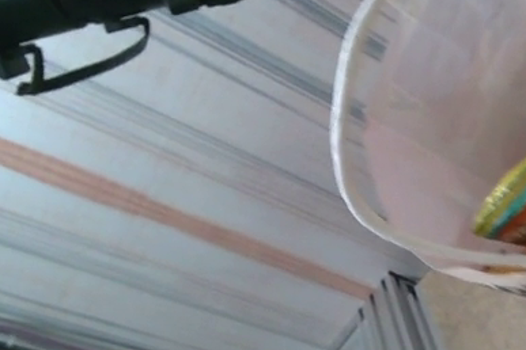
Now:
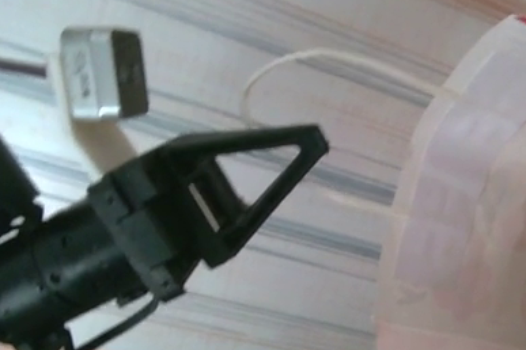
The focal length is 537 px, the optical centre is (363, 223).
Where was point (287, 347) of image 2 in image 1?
[238, 188]
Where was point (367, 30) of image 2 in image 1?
out of view
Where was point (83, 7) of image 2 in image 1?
out of view
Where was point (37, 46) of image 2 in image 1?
out of view
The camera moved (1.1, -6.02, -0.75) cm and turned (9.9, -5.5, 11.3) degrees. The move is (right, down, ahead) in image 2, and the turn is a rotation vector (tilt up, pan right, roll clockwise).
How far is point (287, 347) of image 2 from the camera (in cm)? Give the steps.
Match in image 1: (238, 188)
Lens distortion: small
Corrected for the turn = (238, 188) rotated by (-9.9, 5.5, -11.3) degrees = (295, 300)
Parallax in y = 300 - 347 = -47 px
Pixels from centre = 300 - 223 = 77 px
Depth = (focal length * move down - pixels from centre * move ahead) / parallax = (537 * (-6.02) - 77 * (-0.75)) / (-47) = (-3232.74 - (-57.75)) / (-47) = -3174.99 / (-47) = 67.6 cm
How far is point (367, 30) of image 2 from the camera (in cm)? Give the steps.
Match in image 1: out of view, so can't triangulate
Depth by eye ~ 53.6 cm
